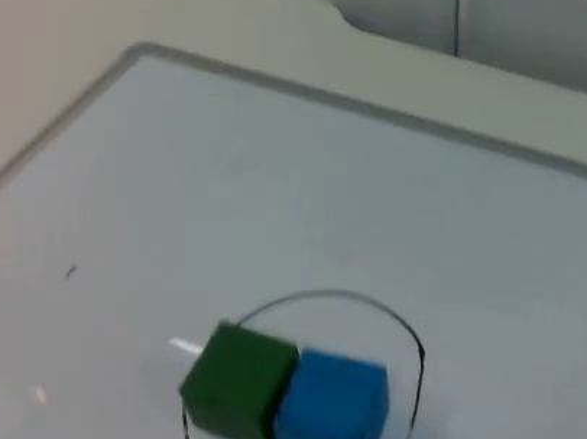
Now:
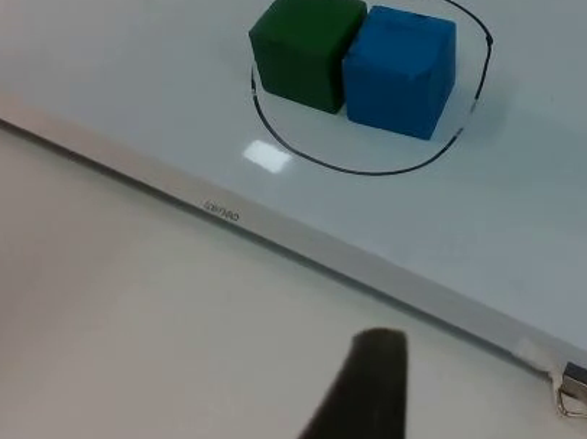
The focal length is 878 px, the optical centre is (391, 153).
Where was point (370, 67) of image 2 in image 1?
[302, 430]
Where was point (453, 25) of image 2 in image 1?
[383, 371]
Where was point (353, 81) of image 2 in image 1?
[286, 438]
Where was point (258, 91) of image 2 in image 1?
[189, 429]
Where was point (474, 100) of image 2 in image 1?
[409, 430]
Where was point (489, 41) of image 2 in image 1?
[421, 354]
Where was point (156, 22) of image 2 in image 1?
[86, 344]
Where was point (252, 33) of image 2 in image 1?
[182, 391]
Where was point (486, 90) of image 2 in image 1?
[420, 417]
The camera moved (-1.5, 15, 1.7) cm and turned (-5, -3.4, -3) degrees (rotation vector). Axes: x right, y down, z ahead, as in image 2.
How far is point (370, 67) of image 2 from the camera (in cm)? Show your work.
In image 1: (302, 430)
Lens distortion: small
With the camera's turn undone = (302, 430) rotated by (5, 3.4, 3) degrees = (344, 343)
Parallax in y = 343 − 67 = 276 px
Pixels from centre = 343 − 153 = 190 px
Depth = (focal length × move down − pixels from centre × move ahead) / parallax = (878 × 15 − 190 × 1.7) / 276 = (13170 − 323) / 276 = 12847 / 276 = 46.5 cm
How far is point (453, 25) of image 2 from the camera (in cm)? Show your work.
In image 1: (383, 371)
Lens distortion: small
With the camera's turn undone = (383, 371) rotated by (5, 3.4, 3) degrees = (426, 292)
Parallax in y = 292 − 25 = 267 px
Pixels from centre = 292 − 153 = 139 px
Depth = (focal length × move down − pixels from centre × move ahead) / parallax = (878 × 15 − 139 × 1.7) / 267 = (13170 − 236.3) / 267 = 12933.7 / 267 = 48.4 cm
